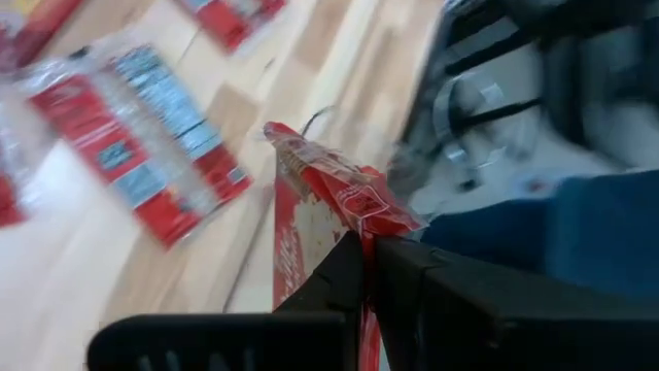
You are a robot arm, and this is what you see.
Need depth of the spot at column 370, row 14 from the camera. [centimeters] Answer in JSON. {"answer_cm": 47.8}
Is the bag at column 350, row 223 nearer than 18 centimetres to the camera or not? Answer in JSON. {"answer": true}
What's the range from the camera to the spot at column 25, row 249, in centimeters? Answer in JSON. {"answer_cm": 25.6}
